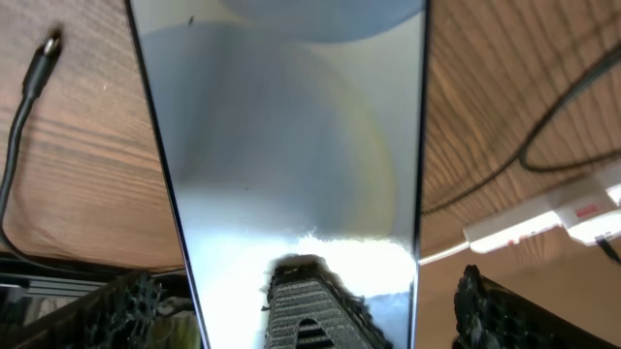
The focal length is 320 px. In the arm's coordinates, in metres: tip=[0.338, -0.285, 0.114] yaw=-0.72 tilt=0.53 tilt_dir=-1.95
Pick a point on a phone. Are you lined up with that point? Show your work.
Phone: pixel (285, 80)
Where the gripper would land: (308, 286)
Offset right in the picture ≈ 0.002 m
Offset up in the picture ≈ 0.047 m
Picture right, in the arm's axes = (cos(yaw), sin(yaw)) = (cos(-0.72), sin(-0.72)) = (0.752, -0.659)
Picture up, in the arm's axes = (-sin(yaw), cos(yaw)) = (0.659, 0.752)
Move = offset right × picture right + offset up × picture up = 0.002 × (0.752, -0.659) + 0.047 × (0.659, 0.752) = (0.032, 0.034) m
New position = tip + move = (0.338, -0.285) + (0.032, 0.034) = (0.370, -0.251) m
Length of the move = √(0.032² + 0.034²) = 0.047 m
Lined up (within 0.02 m)? 0.047 ≥ 0.02, so no
